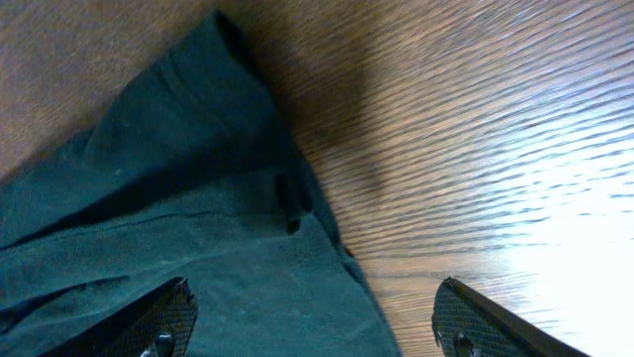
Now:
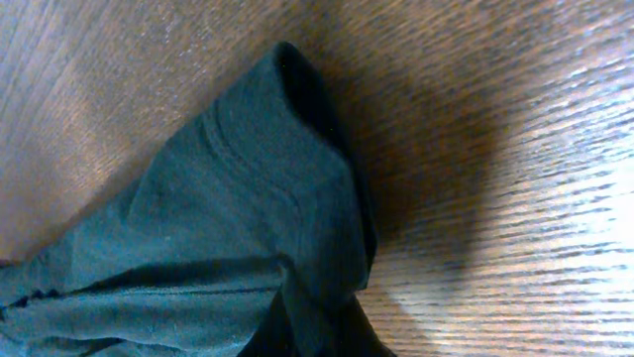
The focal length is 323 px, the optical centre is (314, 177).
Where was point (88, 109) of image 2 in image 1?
[35, 60]
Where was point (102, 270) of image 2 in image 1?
[36, 222]
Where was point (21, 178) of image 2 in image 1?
out of view
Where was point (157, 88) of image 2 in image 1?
[110, 39]
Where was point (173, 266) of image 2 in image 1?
[118, 199]
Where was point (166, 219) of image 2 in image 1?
[114, 153]
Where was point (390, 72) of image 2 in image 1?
[285, 25]
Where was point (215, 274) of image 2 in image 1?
[159, 197]
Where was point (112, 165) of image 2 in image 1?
[57, 112]
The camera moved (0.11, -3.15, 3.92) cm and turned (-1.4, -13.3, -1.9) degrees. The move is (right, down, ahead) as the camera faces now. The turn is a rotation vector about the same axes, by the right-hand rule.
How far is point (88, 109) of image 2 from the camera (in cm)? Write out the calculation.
Match in image 1: (35, 60)
Lens distortion: small
With the camera's turn undone = (35, 60) rotated by (1.4, 13.3, 1.9) degrees = (147, 62)
Shift in x = 147 - 88 = 59 px
Pixels from centre = 147 - 314 = -167 px
Depth = (focal length * move right - pixels from centre * move ahead) / shift = (323 * 0.11 - (-167) * 3.92) / 59 = (35.53 - (-654.64)) / 59 = 690.17 / 59 = 11.7 cm
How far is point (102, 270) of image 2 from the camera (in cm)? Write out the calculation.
Match in image 1: (36, 222)
Lens distortion: small
With the camera's turn undone = (36, 222) rotated by (1.4, 13.3, 1.9) degrees = (146, 201)
Shift in y = 201 - 270 = -69 px
Pixels from centre = 201 - 177 = 24 px
Depth = (focal length * move down - pixels from centre * move ahead) / shift = (323 * (-3.15) - 24 * 3.92) / (-69) = (-1017.45 - 94.08) / (-69) = -1111.53 / (-69) = 16.1 cm
